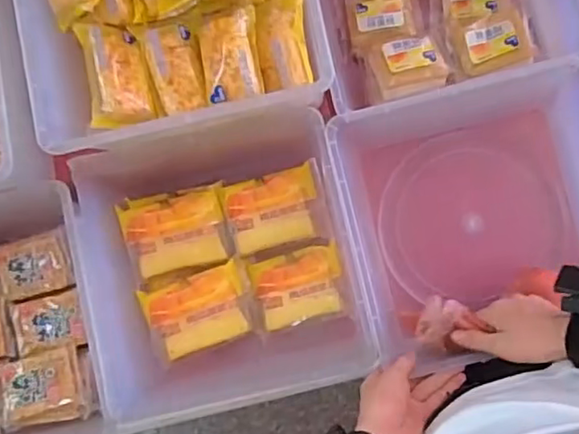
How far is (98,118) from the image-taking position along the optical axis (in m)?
0.684

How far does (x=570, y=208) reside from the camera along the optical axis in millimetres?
737

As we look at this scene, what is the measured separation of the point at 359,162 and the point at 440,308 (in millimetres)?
227

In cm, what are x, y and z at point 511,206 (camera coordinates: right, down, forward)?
(29.2, -1.3, 77.2)

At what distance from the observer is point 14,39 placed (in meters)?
0.667

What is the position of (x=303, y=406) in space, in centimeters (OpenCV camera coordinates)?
(3.9, 44.4, 144.4)

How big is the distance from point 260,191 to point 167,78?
0.184 metres

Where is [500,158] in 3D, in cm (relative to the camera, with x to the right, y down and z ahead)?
(27.7, -7.6, 77.3)

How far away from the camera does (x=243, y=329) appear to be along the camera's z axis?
771 millimetres

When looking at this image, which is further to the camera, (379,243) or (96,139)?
(379,243)

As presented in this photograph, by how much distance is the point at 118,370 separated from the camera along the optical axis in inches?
28.57

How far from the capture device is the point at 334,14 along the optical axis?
0.804 metres

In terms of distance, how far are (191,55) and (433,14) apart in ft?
1.051

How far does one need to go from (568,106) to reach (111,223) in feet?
1.829

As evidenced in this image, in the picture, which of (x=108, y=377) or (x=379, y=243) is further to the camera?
(x=379, y=243)

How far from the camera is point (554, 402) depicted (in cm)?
48.0

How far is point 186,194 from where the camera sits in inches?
31.57

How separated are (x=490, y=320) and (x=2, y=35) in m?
0.572

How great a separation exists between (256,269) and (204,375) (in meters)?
0.148

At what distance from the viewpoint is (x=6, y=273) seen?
82.0 cm
